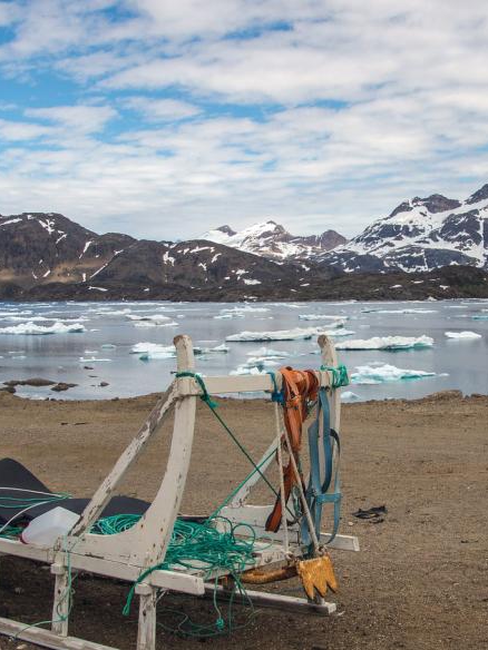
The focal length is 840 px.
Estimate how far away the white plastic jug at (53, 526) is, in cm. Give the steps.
Edges: (26, 544), (72, 511)
Actual size ≈ 32.0 cm
Apparent size = √((72 − 26)² + (544 − 511)²) = 57 px
Depth = focal length × actual size / apparent size = 840 × 32.0 / 57 = 471.6 cm
